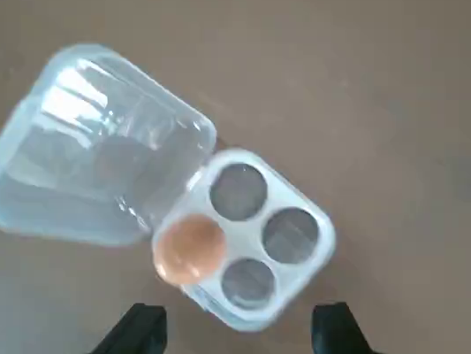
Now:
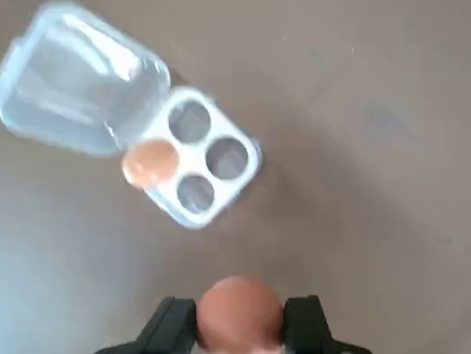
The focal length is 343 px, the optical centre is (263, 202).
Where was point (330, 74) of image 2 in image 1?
[407, 123]
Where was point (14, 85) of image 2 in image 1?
[6, 166]
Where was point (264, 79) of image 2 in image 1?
[325, 132]
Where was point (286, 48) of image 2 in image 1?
[351, 94]
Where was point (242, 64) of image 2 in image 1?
[296, 115]
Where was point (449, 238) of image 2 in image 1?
out of view
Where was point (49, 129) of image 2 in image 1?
[51, 220]
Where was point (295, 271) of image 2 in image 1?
out of view
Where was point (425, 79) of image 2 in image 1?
out of view
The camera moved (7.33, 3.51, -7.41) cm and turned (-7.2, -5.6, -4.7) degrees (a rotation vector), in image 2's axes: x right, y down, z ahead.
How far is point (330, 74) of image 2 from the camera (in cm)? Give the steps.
Same point in image 1: (407, 123)
Lens distortion: small
Without the rotation = (407, 123) rotated by (7.2, 5.6, 4.7) degrees = (463, 86)
Parallax in x = 463 − 330 = 133 px
Pixels from centre = 463 − 263 = 200 px
Depth = (focal length × move right − pixels from centre × move ahead) ÷ parallax = (343 × 7.33 − 200 × (-7.41)) ÷ 133 = (2514.19 − (-1482)) ÷ 133 = 3996.19 ÷ 133 = 30.0 cm
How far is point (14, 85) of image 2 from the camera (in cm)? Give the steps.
Same point in image 1: (6, 166)
Lens distortion: small
Without the rotation = (6, 166) rotated by (7.2, 5.6, 4.7) degrees = (55, 106)
Parallax in x = 55 − 14 = 41 px
Pixels from centre = 55 − 263 = -208 px
Depth = (focal length × move right − pixels from centre × move ahead) ÷ parallax = (343 × 7.33 − (-208) × (-7.41)) ÷ 41 = (2514.19 − 1541.28) ÷ 41 = 972.91 ÷ 41 = 23.7 cm
